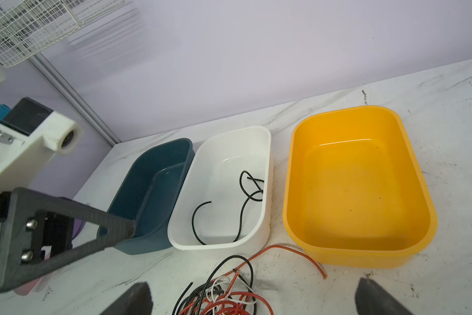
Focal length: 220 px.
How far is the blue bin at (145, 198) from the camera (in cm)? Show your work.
True span ≈ 24.5 cm
Opposite edges: (132, 254), (160, 144)
Span in pixels = sqrt((160 - 132)^2 + (254 - 144)^2) = 114 px
Depth = focal length * true span / span in pixels = 220 * 24.5 / 114 = 47.3 cm
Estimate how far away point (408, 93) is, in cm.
44.3
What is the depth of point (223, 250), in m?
0.297
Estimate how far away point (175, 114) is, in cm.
71.1
